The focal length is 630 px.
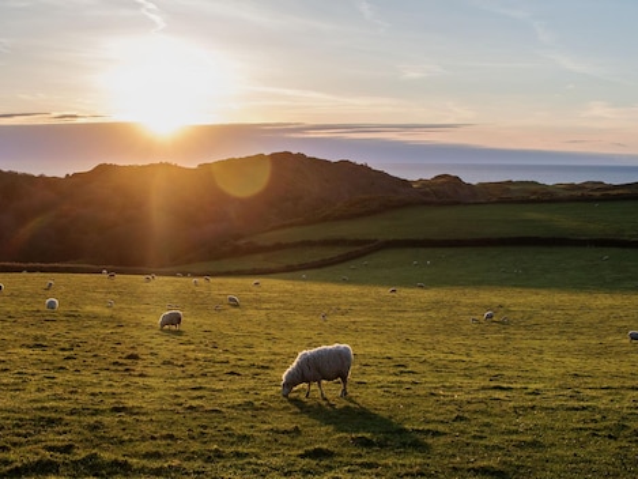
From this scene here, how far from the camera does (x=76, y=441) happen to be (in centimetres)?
1627

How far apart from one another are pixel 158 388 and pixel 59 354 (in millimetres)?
6132

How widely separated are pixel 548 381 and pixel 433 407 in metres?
6.07

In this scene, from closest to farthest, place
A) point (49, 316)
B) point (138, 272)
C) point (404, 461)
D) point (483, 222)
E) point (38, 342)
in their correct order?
point (404, 461) < point (38, 342) < point (49, 316) < point (138, 272) < point (483, 222)

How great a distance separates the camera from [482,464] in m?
15.5

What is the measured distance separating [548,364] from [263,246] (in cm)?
5121

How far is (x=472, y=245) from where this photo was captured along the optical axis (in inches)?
2692

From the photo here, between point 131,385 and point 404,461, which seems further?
point 131,385

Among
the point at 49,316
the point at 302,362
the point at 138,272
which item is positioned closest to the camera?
the point at 302,362

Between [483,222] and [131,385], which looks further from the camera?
[483,222]

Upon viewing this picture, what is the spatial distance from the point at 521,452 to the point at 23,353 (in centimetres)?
1895

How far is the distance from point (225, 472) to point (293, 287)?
118 feet

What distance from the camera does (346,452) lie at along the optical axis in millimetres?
16109

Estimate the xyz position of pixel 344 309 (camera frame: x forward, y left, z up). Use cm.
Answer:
(4084, -169, -455)

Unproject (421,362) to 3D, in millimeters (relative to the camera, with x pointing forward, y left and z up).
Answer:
(26383, -4308, -5196)

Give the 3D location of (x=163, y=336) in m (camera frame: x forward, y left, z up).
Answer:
(30.22, 7.33, -4.61)

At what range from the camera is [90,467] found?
14.9 meters

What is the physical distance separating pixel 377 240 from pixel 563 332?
3984 cm

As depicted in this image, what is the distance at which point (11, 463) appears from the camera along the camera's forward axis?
14895 millimetres

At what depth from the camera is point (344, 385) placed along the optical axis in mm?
21216

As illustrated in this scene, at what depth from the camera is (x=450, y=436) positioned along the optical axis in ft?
57.3

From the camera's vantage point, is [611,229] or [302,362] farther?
[611,229]

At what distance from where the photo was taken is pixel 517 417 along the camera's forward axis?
19.1m
